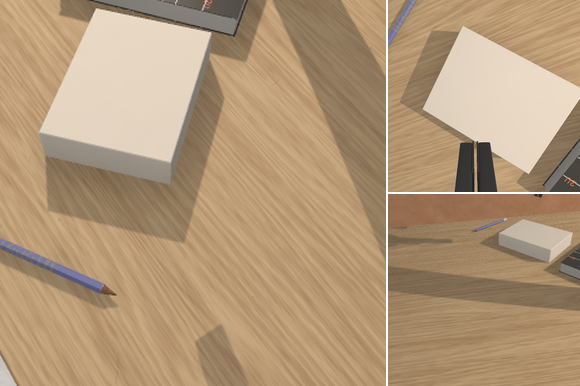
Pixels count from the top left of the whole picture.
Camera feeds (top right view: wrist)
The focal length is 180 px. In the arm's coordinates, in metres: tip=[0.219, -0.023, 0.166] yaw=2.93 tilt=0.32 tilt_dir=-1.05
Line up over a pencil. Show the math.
Pencil: pixel (395, 28)
Going straight down, the gripper lands at: (493, 116)
Offset right in the image: about -0.150 m
Offset up in the image: about 0.123 m
Image right, in the arm's axes = (cos(yaw), sin(yaw)) = (cos(2.93), sin(2.93)) = (-0.978, 0.210)
Image up, in the arm's axes = (-sin(yaw), cos(yaw)) = (-0.210, -0.978)
Move = offset right * image right + offset up * image up = -0.150 * (-0.978, 0.210) + 0.123 * (-0.210, -0.978) = (0.121, -0.152) m
New position = tip + move = (0.219, -0.023) + (0.121, -0.152) = (0.340, -0.175) m
Length of the move = sqrt(0.121^2 + (-0.152)^2) = 0.194 m
Lined up to begin with (within 0.02 m)? 0.194 >= 0.02, so no
